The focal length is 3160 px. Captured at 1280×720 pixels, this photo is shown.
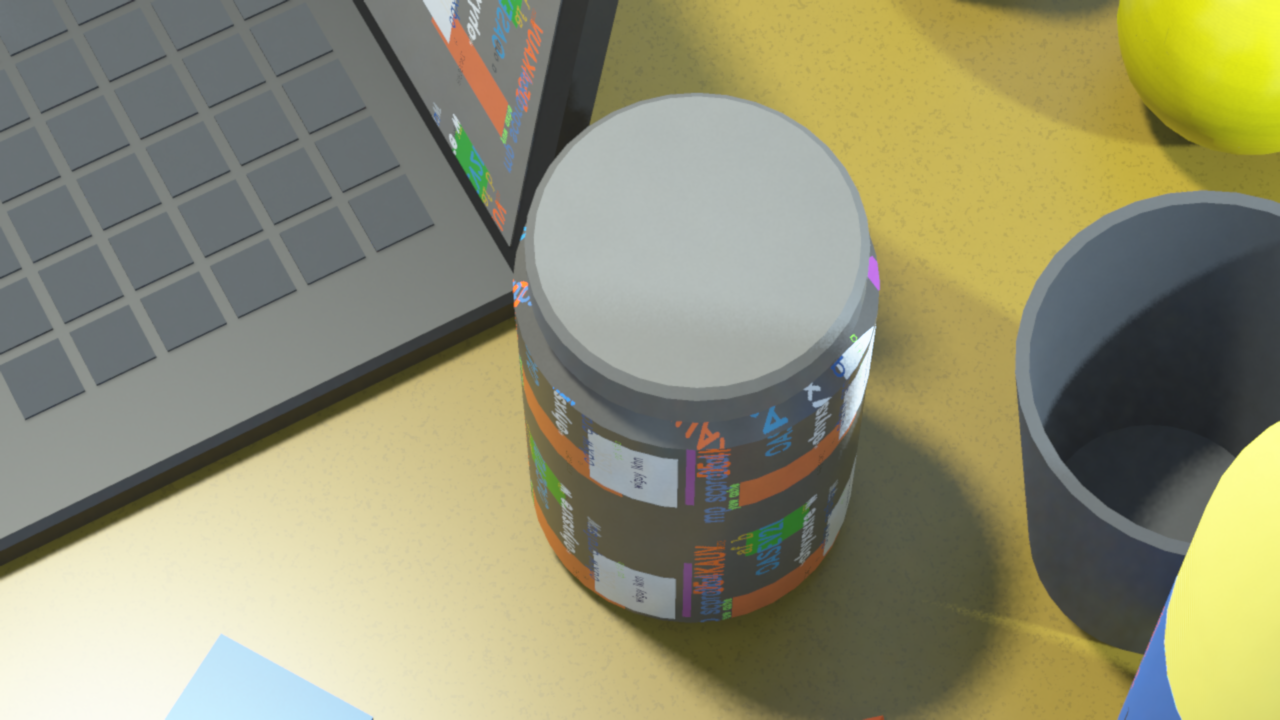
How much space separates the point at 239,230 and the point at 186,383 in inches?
1.68

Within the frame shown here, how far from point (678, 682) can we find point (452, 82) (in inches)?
6.10

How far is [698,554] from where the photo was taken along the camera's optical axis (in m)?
0.71

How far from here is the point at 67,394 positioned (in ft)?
2.52

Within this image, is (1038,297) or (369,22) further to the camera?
(369,22)

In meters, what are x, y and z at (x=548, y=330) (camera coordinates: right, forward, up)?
(-0.019, 0.651, 0.006)

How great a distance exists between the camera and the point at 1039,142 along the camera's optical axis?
81.0 cm

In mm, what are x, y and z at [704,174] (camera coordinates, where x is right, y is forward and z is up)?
(13, 660, 39)

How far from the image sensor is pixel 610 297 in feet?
2.13

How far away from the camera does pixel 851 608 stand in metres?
0.76

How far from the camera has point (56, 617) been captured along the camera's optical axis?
75.6 cm

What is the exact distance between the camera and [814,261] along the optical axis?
65.2cm

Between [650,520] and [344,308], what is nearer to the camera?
[650,520]

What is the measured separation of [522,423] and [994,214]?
0.13 meters

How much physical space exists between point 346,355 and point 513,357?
0.04m

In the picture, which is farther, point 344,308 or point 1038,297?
point 344,308

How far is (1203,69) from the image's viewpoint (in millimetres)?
761
